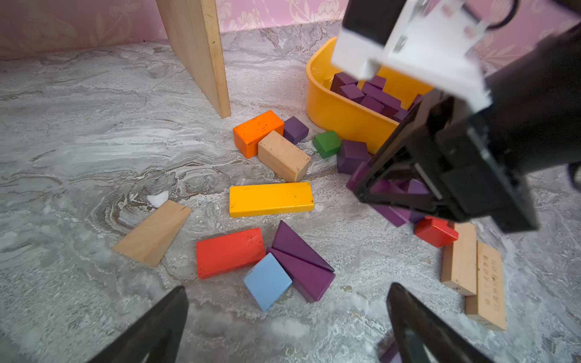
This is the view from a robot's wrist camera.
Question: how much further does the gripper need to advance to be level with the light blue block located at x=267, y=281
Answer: 50 millimeters

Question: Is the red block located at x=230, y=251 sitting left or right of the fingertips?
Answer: left

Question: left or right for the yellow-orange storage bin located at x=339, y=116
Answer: right

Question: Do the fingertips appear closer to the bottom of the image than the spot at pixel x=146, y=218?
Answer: yes

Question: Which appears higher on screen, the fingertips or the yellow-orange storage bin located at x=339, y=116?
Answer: the yellow-orange storage bin located at x=339, y=116

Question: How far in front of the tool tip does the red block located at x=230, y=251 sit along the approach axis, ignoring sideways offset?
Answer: 77 millimeters

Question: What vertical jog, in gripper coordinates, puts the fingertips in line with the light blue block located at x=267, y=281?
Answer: down by 56 millimeters

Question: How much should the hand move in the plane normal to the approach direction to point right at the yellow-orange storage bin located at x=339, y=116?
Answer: right by 67 millimeters, up by 35 millimeters

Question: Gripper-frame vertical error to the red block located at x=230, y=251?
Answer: down by 53 millimeters

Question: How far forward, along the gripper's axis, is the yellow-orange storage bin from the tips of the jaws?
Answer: 206 millimeters

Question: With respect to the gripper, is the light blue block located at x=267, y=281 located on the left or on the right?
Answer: left

